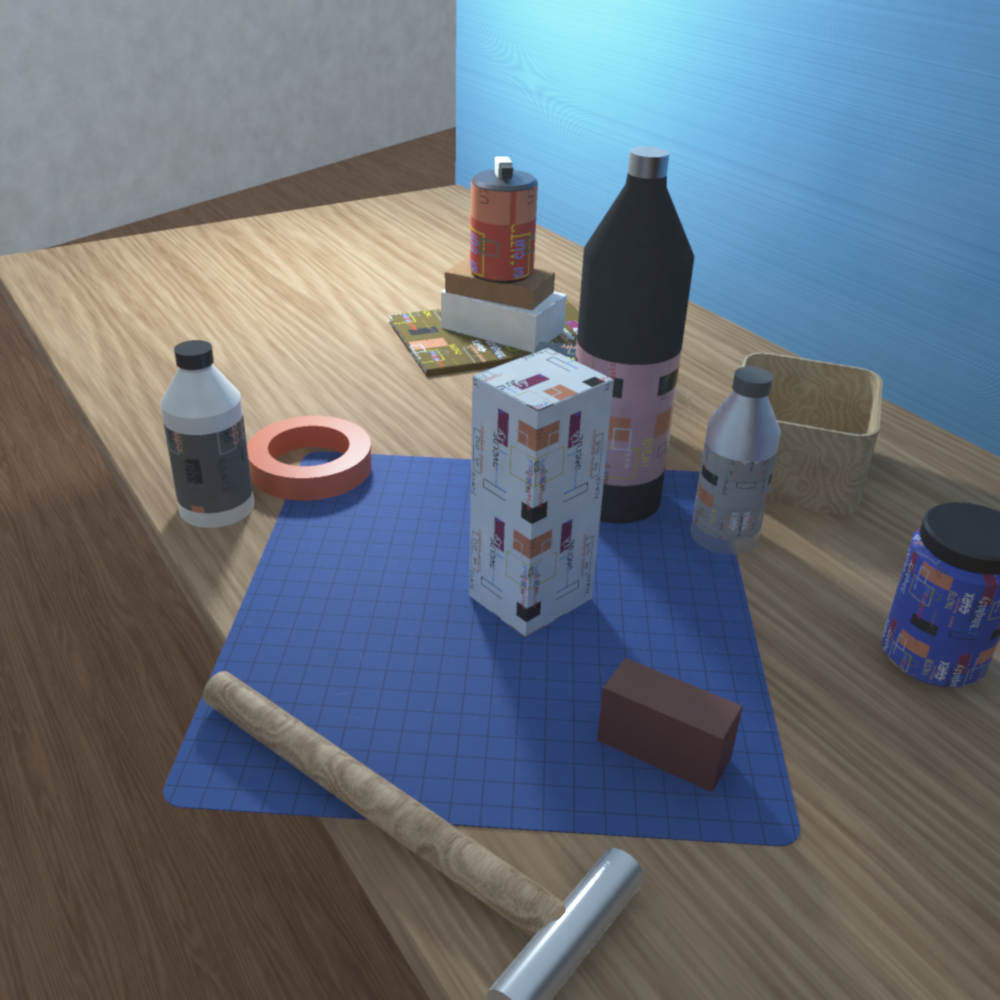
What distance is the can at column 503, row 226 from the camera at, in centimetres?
Somewhere near 111.4 centimeters.
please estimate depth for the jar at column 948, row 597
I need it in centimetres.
Roughly 69.4 centimeters.
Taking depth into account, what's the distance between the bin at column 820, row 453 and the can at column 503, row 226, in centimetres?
Close to 43.8 centimeters.
